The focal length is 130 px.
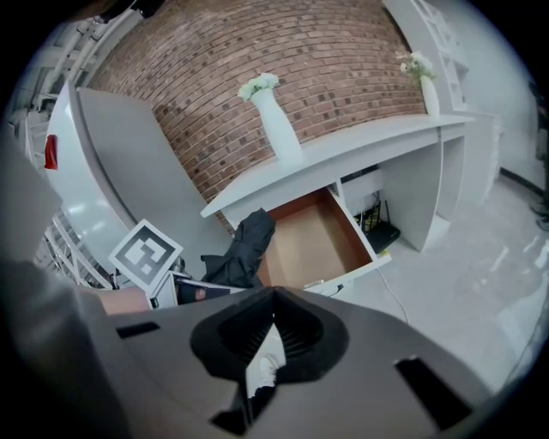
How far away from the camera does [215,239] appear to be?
752mm

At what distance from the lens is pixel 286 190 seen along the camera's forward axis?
0.326 meters

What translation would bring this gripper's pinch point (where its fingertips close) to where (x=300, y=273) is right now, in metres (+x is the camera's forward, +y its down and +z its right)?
(0.271, 0.110, 0.082)

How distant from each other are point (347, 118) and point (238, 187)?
0.893 meters

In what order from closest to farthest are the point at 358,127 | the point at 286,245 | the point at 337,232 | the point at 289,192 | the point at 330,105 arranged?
the point at 289,192 < the point at 337,232 < the point at 286,245 < the point at 358,127 < the point at 330,105

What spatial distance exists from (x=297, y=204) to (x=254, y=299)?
420mm

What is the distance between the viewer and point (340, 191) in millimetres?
334

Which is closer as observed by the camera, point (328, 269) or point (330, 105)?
point (328, 269)

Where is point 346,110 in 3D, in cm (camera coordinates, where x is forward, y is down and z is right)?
(64.1, -73.2, 46.4)

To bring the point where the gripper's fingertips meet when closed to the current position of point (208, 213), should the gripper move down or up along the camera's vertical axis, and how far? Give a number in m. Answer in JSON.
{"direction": "up", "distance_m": 0.071}

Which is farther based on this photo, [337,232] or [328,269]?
[337,232]

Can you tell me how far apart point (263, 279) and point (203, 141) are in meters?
0.856

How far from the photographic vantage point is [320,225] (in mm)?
432

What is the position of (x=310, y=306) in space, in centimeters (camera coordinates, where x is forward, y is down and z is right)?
(6.8, 5.1, 2.0)

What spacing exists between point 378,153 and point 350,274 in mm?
338

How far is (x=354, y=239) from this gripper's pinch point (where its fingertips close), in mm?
297

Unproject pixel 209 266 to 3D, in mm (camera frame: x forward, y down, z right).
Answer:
(170, 66, -96)

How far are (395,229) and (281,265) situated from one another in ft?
2.977

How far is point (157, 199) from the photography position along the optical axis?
0.437 metres

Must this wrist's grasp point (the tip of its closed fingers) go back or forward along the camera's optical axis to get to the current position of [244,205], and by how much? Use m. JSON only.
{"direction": "forward", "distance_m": 0.231}

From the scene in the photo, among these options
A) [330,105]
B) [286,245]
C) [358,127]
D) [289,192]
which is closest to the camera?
[289,192]

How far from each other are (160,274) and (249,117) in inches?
33.95

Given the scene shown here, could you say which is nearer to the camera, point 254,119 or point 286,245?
point 286,245

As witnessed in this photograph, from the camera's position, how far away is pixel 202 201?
77.6 cm

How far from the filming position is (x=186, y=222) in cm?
57.1

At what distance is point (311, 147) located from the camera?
42.0 centimetres

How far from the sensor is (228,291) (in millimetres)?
150
